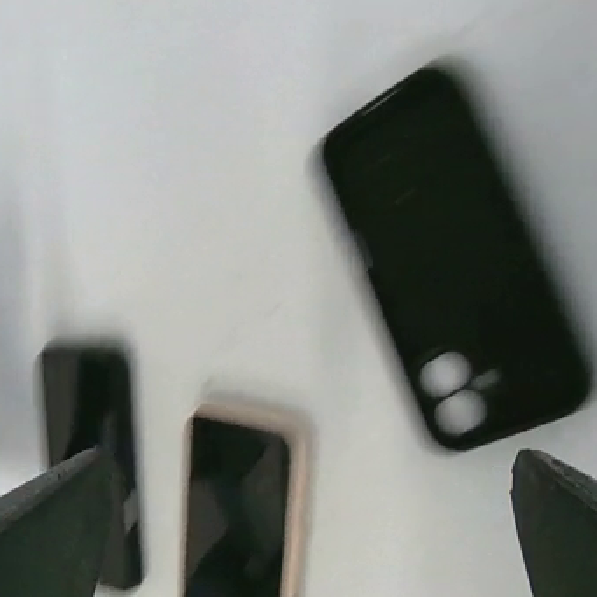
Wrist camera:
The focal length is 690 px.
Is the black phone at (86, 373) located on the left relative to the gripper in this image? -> Yes.
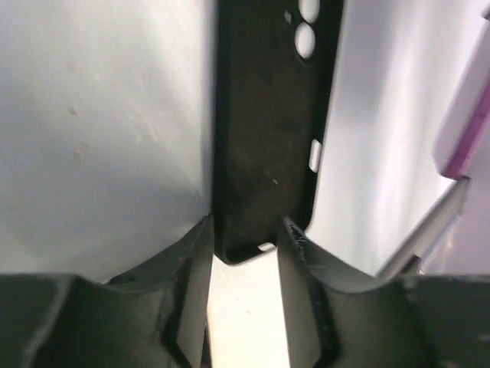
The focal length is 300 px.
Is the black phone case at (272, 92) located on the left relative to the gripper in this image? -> No.
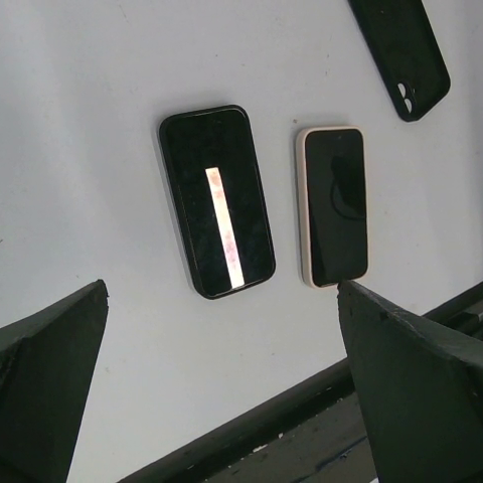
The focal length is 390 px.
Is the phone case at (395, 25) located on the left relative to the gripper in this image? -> No.
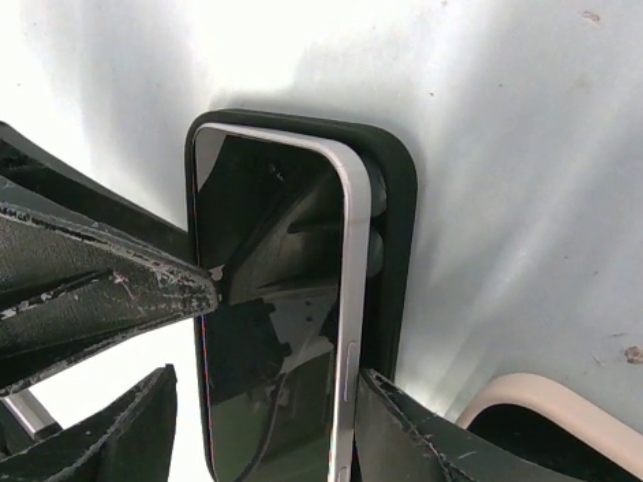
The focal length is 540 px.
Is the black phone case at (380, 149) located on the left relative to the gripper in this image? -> No.
